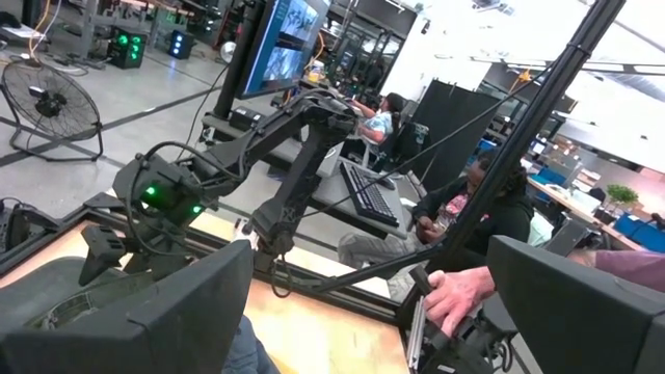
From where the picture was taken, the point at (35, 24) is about 385.9 cm away.
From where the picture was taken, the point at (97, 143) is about 267.4 cm away.
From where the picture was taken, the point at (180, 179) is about 47.7 cm away.
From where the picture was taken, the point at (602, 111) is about 477.4 cm away.
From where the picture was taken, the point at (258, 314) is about 66.4 cm away.
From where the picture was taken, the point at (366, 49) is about 531.5 cm away.
